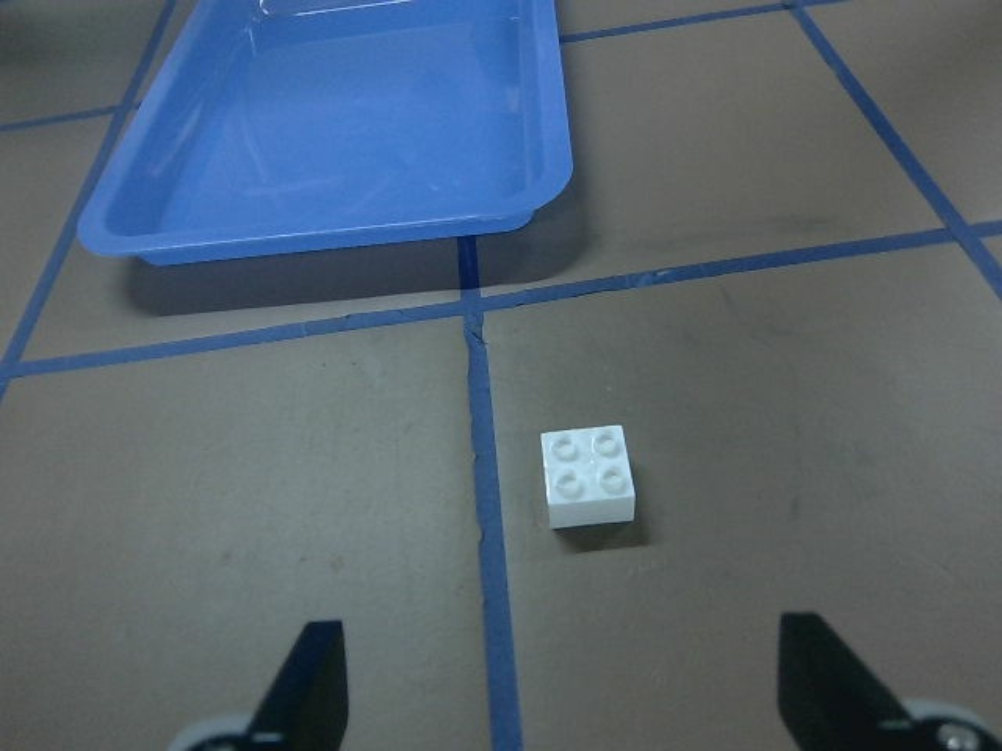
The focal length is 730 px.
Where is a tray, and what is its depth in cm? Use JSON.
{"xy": [301, 124], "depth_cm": 48.2}
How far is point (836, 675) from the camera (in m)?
0.120
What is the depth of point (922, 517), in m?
0.266
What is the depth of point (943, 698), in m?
0.227
